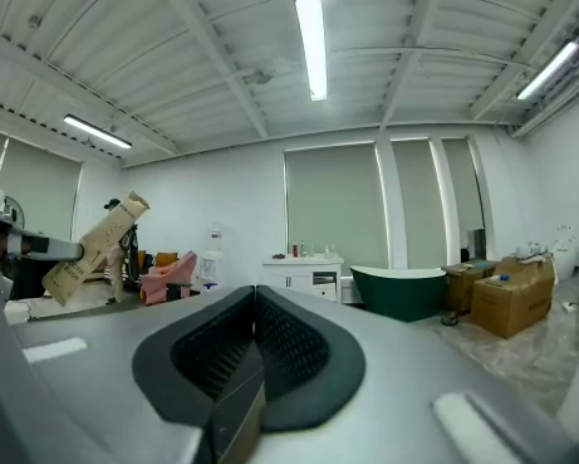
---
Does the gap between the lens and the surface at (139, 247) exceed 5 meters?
No.
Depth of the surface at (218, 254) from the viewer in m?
2.68 meters.
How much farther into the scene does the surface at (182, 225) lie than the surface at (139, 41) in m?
2.29 meters.
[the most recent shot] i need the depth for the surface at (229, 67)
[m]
1.31 meters.
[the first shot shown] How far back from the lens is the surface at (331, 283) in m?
2.29 meters.
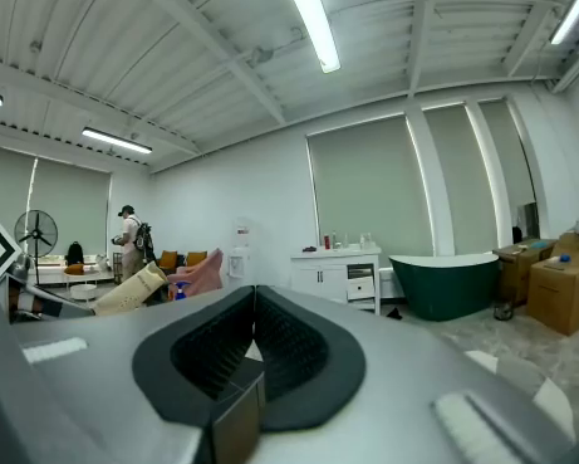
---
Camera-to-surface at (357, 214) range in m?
2.55 meters.
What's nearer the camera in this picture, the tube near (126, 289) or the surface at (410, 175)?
The tube near (126, 289).
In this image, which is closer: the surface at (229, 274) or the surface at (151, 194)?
The surface at (229, 274).
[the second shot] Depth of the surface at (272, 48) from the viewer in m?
1.09 meters.
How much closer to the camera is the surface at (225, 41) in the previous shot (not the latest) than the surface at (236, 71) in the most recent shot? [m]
0.28 meters.
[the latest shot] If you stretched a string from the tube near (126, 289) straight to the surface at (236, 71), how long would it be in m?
2.04 meters.
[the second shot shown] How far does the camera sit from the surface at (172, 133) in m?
2.53 meters.
